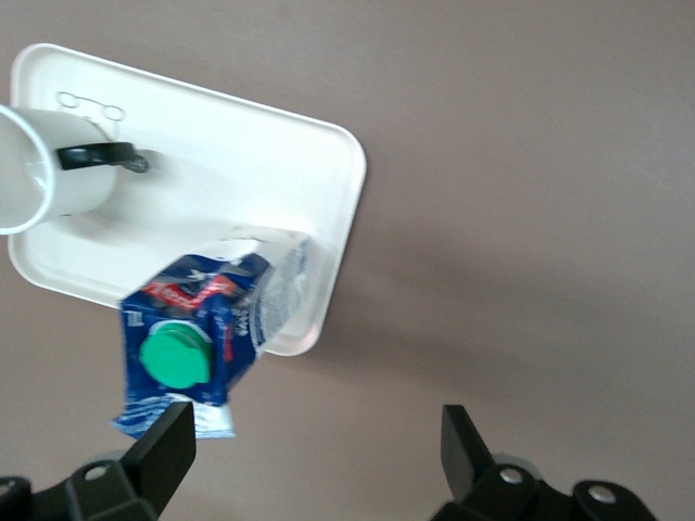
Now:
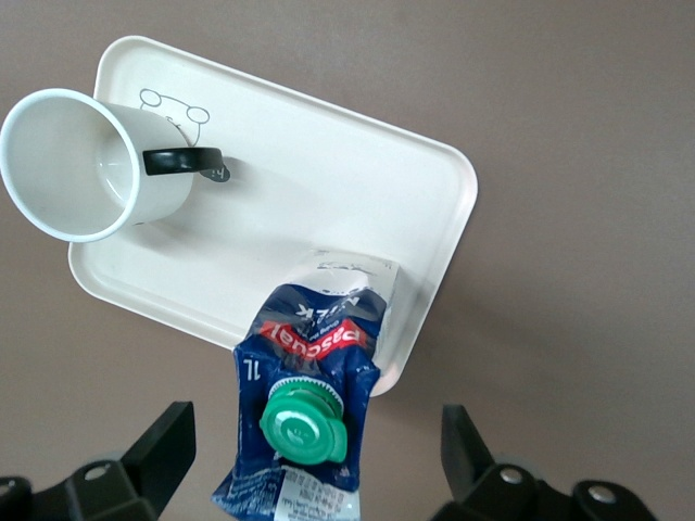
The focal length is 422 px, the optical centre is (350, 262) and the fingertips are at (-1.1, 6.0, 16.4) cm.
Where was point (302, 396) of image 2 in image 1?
[169, 334]
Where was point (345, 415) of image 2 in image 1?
[212, 347]
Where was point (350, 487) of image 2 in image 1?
[215, 403]
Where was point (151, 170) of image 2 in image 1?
[67, 166]
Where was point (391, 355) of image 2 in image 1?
[311, 316]
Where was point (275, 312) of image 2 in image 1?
[167, 276]
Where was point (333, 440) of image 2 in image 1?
[196, 365]
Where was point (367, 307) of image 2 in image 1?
[247, 267]
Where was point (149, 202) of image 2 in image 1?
[71, 194]
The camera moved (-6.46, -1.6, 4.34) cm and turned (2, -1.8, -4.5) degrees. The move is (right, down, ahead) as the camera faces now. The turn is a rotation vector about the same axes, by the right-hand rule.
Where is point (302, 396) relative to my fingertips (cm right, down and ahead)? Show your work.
Same point in image 1: (169, 334)
Lens distortion: small
Corrected for the turn = (169, 334) rotated by (-2, 1.8, 4.5) degrees = (178, 334)
Disparity in x = 178 - 302 = -124 px
Pixels from centre = 178 - 350 = -172 px
Depth = (focal length · move right - pixels from centre · move ahead) / disparity = (422 · (-6.46) - (-172) · 4.34) / (-124) = (-2726.12 - (-746.48)) / (-124) = -1979.64 / (-124) = 16.0 cm
Right of the camera = (x - centre x) · depth / focal length = (302 - 350) · 16.0 / 422 = -1.8 cm
Down from the camera = (y - centre y) · depth / focal length = (396 - 262) · 16.0 / 422 = 5.1 cm
From the fingertips = (right, down, depth) - fingertips = (-1.8, 5.1, 16.0) - (-1.1, 6.0, 16.4) = (-0.7, -0.9, -0.4) cm
Between the fingers? yes
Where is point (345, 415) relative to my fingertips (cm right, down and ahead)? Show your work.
Same point in image 1: (212, 347)
Lens distortion: small
Corrected for the turn = (212, 347) rotated by (-2, 1.8, 4.5) degrees = (219, 351)
Disparity in x = 219 - 345 = -126 px
Pixels from centre = 219 - 350 = -131 px
Depth = (focal length · move right - pixels from centre · move ahead) / disparity = (422 · (-6.46) - (-131) · 4.34) / (-126) = (-2726.12 - (-568.54)) / (-126) = -2157.58 / (-126) = 17.1 cm
Right of the camera = (x - centre x) · depth / focal length = (345 - 350) · 17.1 / 422 = -0.2 cm
Down from the camera = (y - centre y) · depth / focal length = (415 - 262) · 17.1 / 422 = 6.2 cm
From the fingertips = (right, down, depth) - fingertips = (-0.2, 6.2, 17.1) - (-1.1, 6.0, 16.4) = (0.9, 0.2, 0.7) cm
Between the fingers? maybe
